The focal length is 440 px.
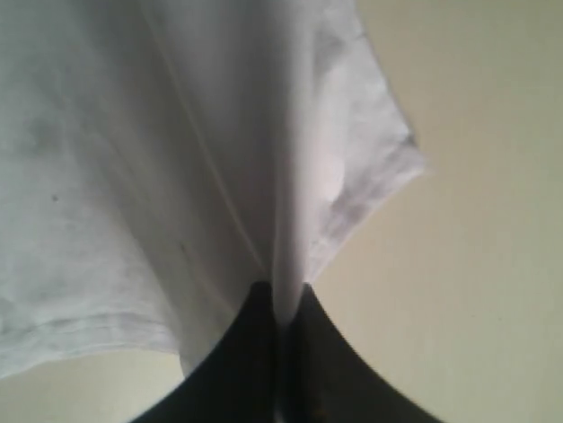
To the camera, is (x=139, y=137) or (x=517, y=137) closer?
(x=139, y=137)

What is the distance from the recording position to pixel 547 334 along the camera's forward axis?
1.575 ft

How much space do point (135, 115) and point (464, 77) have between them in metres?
0.22

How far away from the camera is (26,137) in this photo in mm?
198

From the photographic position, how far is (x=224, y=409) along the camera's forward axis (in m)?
0.07

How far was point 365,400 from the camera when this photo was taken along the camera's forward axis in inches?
2.69

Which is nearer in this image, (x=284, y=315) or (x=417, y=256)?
(x=284, y=315)

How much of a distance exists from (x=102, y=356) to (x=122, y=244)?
0.237 ft

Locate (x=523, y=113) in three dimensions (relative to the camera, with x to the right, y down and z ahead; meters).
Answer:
(0.187, -0.076, 0.344)

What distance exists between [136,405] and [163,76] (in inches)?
7.88

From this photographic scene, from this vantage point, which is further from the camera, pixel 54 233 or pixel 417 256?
pixel 417 256

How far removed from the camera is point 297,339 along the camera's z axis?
90mm

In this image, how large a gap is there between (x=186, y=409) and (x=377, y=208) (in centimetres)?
26.2

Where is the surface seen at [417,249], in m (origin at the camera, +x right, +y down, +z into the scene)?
(0.105, 0.029, 0.346)

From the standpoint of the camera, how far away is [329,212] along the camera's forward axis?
28.7 centimetres

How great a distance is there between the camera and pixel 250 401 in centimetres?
6.7

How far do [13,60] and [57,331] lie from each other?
13.6cm

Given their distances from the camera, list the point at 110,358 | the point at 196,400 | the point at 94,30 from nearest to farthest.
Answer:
the point at 196,400 < the point at 94,30 < the point at 110,358

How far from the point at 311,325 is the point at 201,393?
0.03 metres

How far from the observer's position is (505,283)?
16.30 inches

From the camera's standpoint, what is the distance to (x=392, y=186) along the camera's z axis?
1.001 feet

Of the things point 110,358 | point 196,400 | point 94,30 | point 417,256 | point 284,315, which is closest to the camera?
point 196,400

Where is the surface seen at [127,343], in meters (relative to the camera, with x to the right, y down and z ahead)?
(-0.087, 0.075, 0.256)
